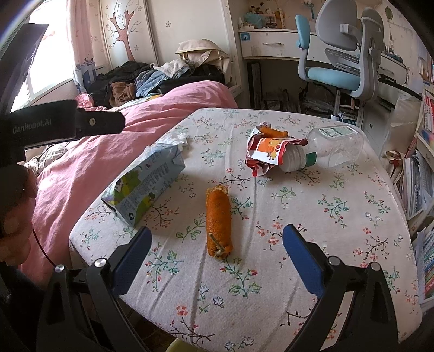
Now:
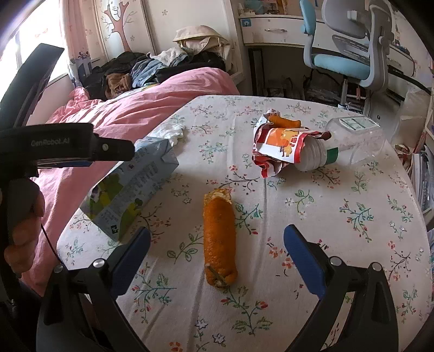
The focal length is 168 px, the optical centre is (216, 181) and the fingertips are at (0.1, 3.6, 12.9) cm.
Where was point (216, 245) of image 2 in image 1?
[216, 224]
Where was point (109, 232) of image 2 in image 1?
[127, 218]
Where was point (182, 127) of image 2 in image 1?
[186, 136]
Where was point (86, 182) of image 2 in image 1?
[100, 180]
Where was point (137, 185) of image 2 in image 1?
[152, 182]
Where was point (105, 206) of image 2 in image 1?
[126, 196]
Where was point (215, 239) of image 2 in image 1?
[215, 220]
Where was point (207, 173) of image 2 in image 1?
[208, 174]
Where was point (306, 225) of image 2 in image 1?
[287, 213]
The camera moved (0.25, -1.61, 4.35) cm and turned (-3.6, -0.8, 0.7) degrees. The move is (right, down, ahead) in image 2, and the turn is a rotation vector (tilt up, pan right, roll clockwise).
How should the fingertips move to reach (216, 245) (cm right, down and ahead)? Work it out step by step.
Same point in image 1: (216, 224)
Lens distortion: too large to triangulate
Depth ≈ 11.7 cm
Right of the camera ≈ 0.0 cm
Down from the camera ≈ 4.7 cm
From the fingertips = (right, down, depth) - fingertips = (0.0, 4.7, 11.7) - (0.1, 3.6, 12.9) = (-0.1, 1.1, -1.2) cm
Is that point where the fingertips would close? yes
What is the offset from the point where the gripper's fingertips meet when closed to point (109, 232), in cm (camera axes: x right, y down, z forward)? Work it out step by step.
Same point in image 1: (127, 218)
Lens distortion: too large to triangulate
Depth ≈ 13.2 cm
Right of the camera ≈ -10.4 cm
Down from the camera ≈ 4.9 cm
From the fingertips = (right, down, depth) - fingertips = (-10.4, 4.9, 13.2) - (0.1, 3.6, 12.9) = (-10.5, 1.3, 0.3) cm
Is that point where the fingertips would close? no
